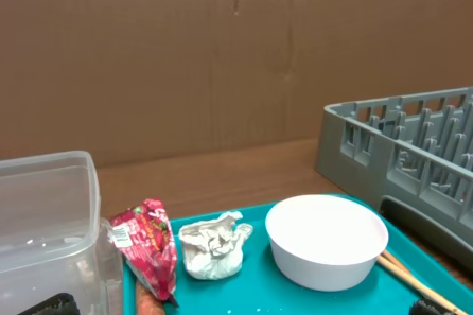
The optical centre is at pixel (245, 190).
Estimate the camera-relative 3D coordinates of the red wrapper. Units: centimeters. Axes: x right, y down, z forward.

-10.5, 5.0, 35.7

